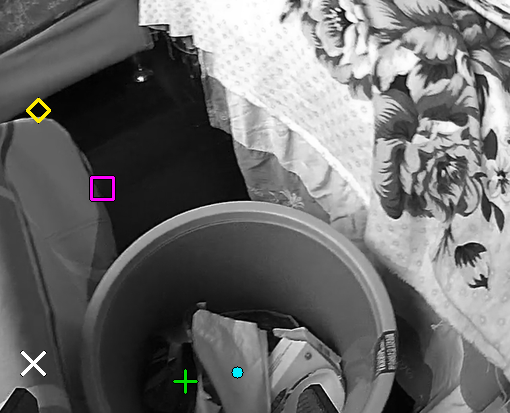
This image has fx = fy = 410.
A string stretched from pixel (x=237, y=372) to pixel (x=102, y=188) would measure 807 mm.
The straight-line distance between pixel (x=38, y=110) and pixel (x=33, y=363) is 1139 mm.
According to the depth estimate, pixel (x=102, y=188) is 1016 mm from the camera.
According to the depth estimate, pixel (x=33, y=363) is 218 mm from the camera.
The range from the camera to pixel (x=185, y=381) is 334 mm.
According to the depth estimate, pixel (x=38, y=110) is 1134 mm from the camera.
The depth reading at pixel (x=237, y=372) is 337 mm.
